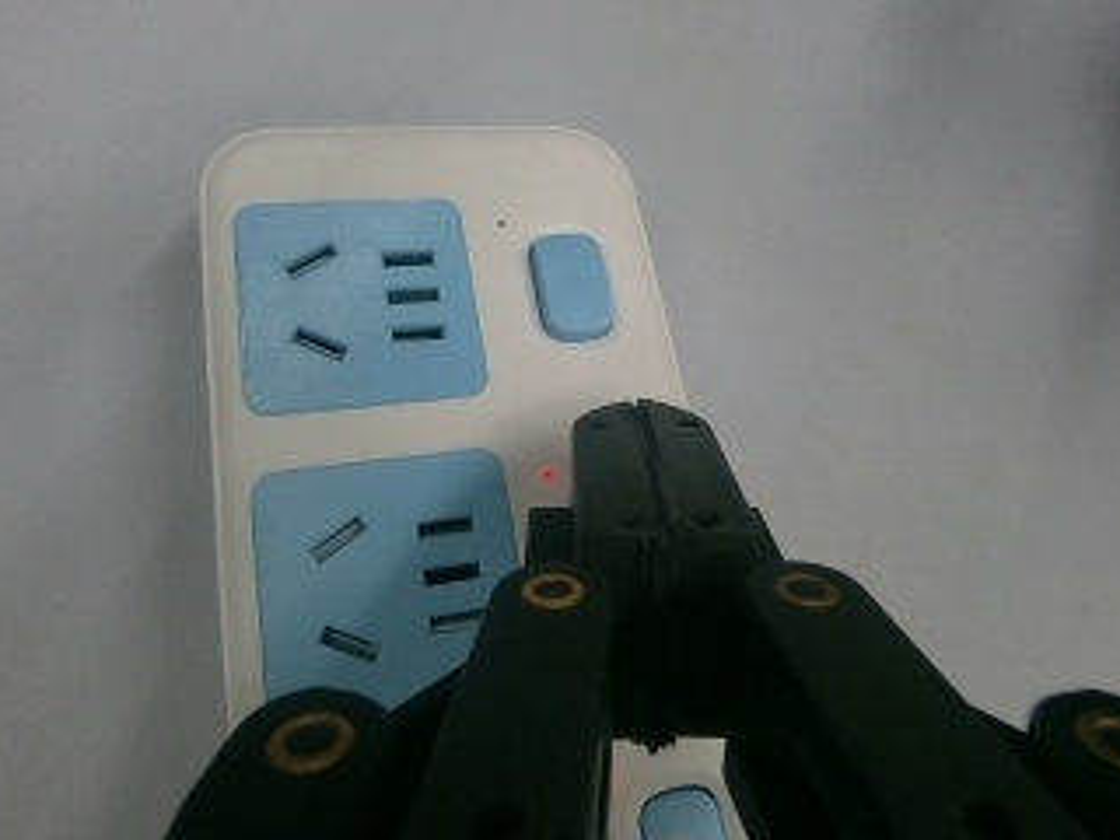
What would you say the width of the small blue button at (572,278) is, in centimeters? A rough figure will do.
1
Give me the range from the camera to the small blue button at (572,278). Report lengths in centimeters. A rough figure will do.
12
